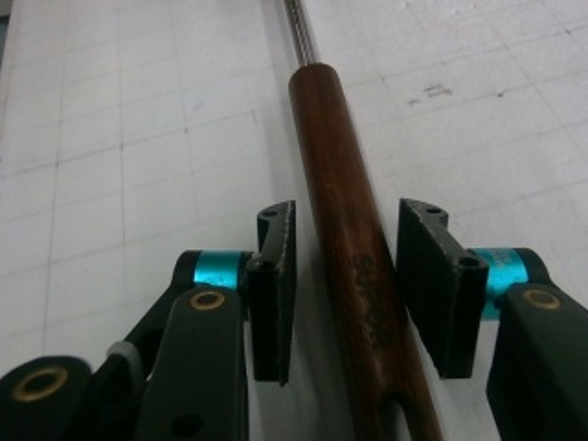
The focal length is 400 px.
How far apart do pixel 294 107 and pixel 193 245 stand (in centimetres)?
5.2

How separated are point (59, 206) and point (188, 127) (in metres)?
0.050

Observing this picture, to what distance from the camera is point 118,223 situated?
12.9 centimetres

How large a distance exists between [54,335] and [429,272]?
0.104 m

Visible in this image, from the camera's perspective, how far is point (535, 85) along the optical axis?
0.436 ft

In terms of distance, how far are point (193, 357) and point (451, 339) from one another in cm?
4.4

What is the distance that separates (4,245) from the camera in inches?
5.15

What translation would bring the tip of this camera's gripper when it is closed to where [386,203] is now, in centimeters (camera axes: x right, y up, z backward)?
(1.5, 1.4, -0.8)

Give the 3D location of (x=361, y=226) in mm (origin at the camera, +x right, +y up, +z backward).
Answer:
(15, -1, -91)

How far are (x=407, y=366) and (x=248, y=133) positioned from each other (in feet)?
0.306

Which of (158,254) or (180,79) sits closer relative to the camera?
(158,254)

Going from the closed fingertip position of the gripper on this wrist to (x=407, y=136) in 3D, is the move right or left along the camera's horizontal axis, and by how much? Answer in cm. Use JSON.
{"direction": "right", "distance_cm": 2.4}

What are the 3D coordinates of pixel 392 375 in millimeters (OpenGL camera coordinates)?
(19, -30, -76)

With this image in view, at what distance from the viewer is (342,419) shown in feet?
0.312

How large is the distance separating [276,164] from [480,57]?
0.084m

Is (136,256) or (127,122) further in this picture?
(127,122)

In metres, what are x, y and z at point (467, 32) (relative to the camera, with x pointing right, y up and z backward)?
(0.066, 0.071, -0.148)

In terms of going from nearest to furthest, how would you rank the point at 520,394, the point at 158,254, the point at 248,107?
the point at 520,394
the point at 158,254
the point at 248,107

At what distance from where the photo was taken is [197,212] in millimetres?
127

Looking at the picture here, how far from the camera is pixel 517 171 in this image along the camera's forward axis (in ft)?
0.390

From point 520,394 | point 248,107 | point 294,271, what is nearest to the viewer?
point 520,394

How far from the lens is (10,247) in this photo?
0.130 meters

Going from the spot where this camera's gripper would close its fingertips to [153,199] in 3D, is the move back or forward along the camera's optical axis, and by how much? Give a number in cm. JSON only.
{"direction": "forward", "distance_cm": 2.0}

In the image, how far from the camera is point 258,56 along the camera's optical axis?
156 millimetres

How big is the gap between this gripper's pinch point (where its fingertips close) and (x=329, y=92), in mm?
46

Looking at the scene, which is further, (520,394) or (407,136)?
(407,136)

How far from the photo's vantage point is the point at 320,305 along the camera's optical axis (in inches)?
4.26
